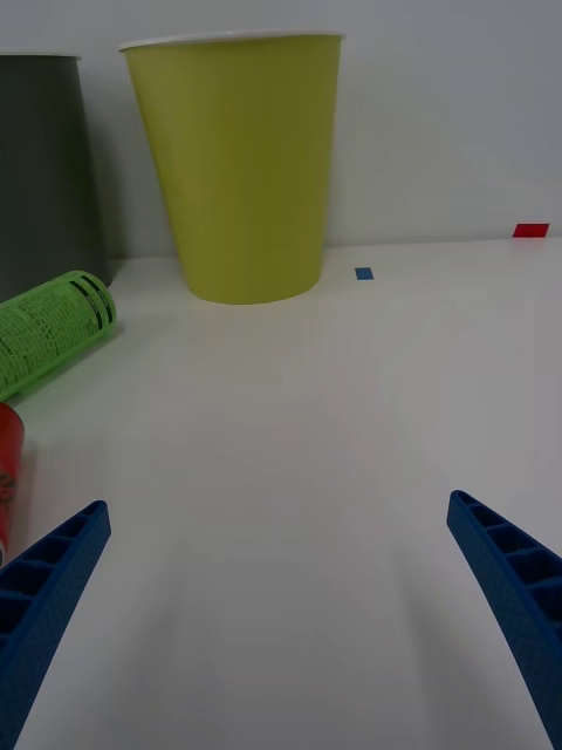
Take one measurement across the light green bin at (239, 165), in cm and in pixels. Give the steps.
Physical size ≈ 22.9 cm
Edge pixels: (231, 34), (235, 304)
Apparent size = √((235 − 231)² + (304 − 34)²) = 270 px
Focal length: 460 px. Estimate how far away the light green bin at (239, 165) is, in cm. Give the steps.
Depth = focal length × physical size / apparent size = 460 × 22.9 / 270 = 39.0 cm
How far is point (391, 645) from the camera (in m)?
0.192
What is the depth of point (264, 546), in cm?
23.6
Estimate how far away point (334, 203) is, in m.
0.596
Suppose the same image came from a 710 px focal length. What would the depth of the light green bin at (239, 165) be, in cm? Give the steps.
Depth = focal length × physical size / apparent size = 710 × 22.9 / 270 = 60.2 cm
